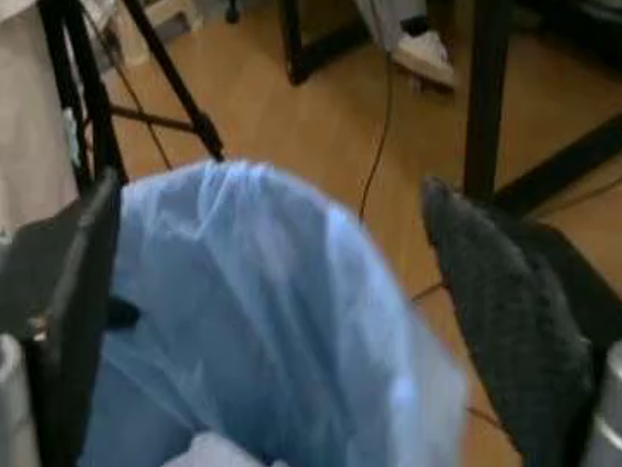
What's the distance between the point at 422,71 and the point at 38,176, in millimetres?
Somewhere around 1384 millimetres.
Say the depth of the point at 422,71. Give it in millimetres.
Depth: 1871 millimetres.
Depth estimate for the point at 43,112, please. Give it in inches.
It's 29.3 inches away.
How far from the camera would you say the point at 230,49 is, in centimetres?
I'd estimate 230.2 centimetres.
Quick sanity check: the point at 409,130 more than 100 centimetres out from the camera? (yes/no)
yes
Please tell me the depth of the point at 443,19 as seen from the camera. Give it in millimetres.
It's about 2206 millimetres away.
